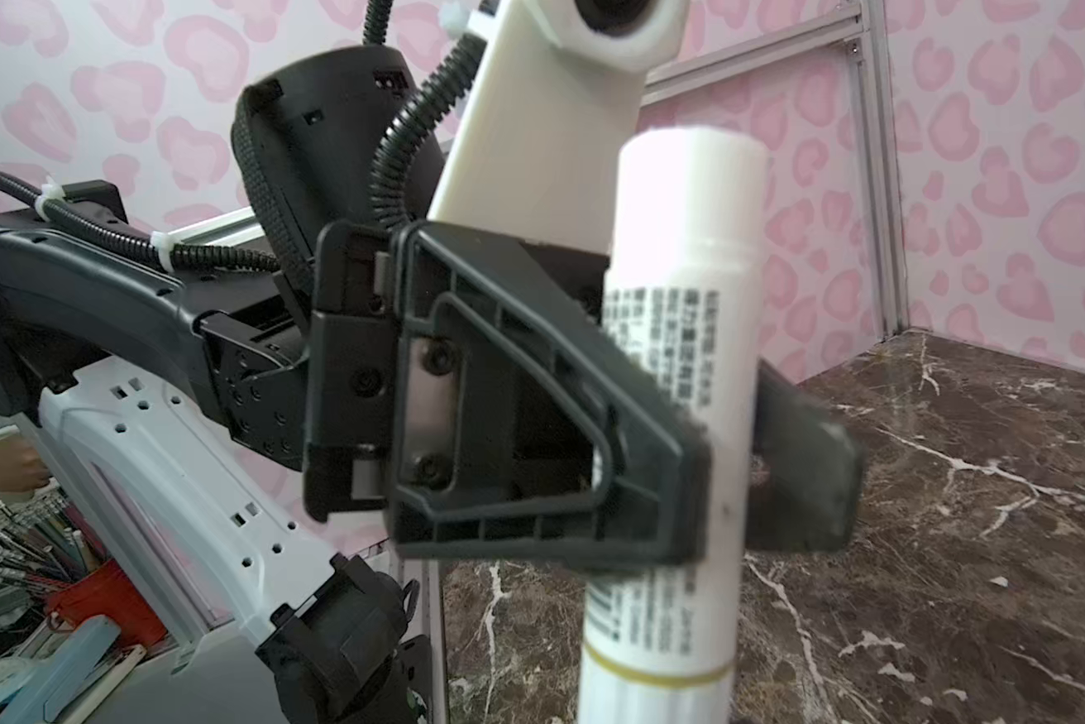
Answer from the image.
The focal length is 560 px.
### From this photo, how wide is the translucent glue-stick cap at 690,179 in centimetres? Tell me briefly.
Best guess: 2.2 cm.

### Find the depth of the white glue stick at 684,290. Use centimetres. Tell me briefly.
Roughly 7.9 cm.

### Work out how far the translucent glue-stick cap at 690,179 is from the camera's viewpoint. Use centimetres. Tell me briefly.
Close to 7.9 cm.

